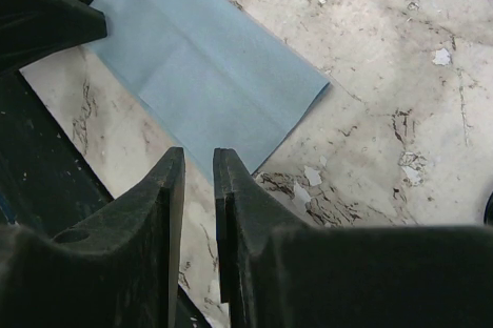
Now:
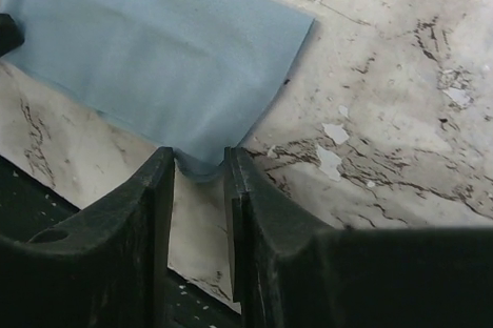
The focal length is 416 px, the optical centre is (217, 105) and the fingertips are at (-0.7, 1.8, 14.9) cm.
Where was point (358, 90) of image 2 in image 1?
[338, 148]
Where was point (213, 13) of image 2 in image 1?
[256, 57]
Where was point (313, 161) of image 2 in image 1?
[289, 193]
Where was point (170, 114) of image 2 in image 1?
[199, 124]
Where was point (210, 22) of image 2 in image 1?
[248, 64]
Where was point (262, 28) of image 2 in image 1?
[288, 79]
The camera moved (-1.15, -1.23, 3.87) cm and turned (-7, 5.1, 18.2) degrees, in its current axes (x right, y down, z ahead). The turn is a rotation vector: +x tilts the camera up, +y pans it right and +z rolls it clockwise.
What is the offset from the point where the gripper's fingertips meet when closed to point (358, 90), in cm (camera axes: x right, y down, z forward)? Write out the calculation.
Match in image 1: (338, 148)
Lens distortion: small
Without the rotation = (338, 148) rotated by (7, -5.1, -18.2) degrees = (299, 64)
Parallax in x = 299 - 358 = -59 px
Pixels from centre = 299 - 217 = 82 px
Depth = (focal length × move right - pixels from centre × move ahead) / parallax = (416 × (-1.15) - 82 × 3.87) / (-59) = (-478.4 - 317.34) / (-59) = -795.74 / (-59) = 13.5 cm
Right of the camera = (x - centre x) × depth / focal length = (358 - 217) × 13.5 / 416 = 4.6 cm
Down from the camera = (y - centre y) × depth / focal length = (90 - 105) × 13.5 / 416 = -0.5 cm
Offset = (right, down, depth) - fingertips = (4.6, -0.5, 13.5) - (-0.7, 1.8, 14.9) = (5.3, -2.3, -1.4) cm
If I closed now, would that point be between the fingertips? no
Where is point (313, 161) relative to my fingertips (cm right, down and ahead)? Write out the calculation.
Match in image 1: (289, 193)
Lens distortion: small
Without the rotation = (289, 193) rotated by (7, -5.1, -18.2) degrees = (266, 121)
Parallax in x = 266 - 313 = -47 px
Pixels from centre = 266 - 217 = 49 px
Depth = (focal length × move right - pixels from centre × move ahead) / parallax = (416 × (-1.15) - 49 × 3.87) / (-47) = (-478.4 - 189.63) / (-47) = -668.03 / (-47) = 14.2 cm
Right of the camera = (x - centre x) × depth / focal length = (313 - 217) × 14.2 / 416 = 3.3 cm
Down from the camera = (y - centre y) × depth / focal length = (161 - 105) × 14.2 / 416 = 1.9 cm
Offset = (right, down, depth) - fingertips = (3.3, 1.9, 14.2) - (-0.7, 1.8, 14.9) = (4.0, 0.1, -0.7) cm
If I closed now, would that point be between the fingertips? maybe
